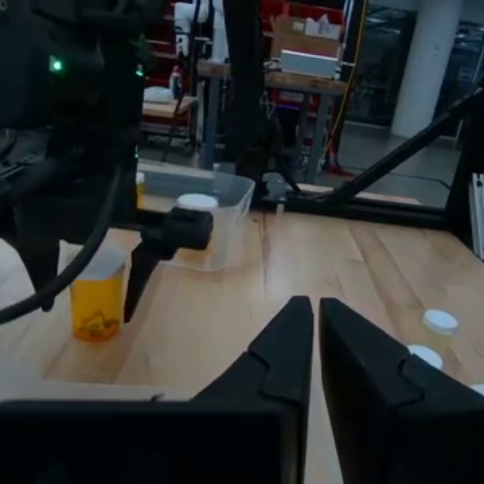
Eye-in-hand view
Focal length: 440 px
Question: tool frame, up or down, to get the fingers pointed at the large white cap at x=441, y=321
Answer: down

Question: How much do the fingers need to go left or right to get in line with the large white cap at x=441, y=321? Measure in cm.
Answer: right: 12.1

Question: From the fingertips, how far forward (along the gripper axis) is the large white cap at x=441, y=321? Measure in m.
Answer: 0.220

